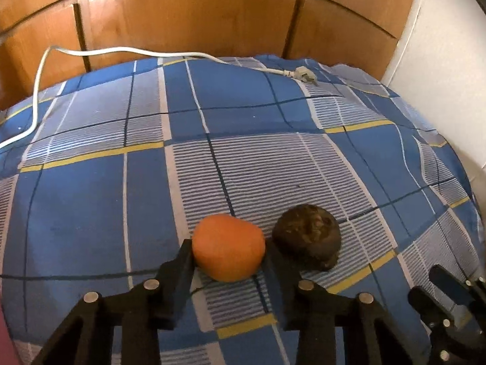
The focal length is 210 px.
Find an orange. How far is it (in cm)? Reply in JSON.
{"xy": [228, 245], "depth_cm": 9.4}
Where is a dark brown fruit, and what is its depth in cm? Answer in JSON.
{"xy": [306, 233], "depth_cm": 11.4}
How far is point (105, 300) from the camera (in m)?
0.064
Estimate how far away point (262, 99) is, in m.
0.225
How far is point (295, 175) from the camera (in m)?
0.171
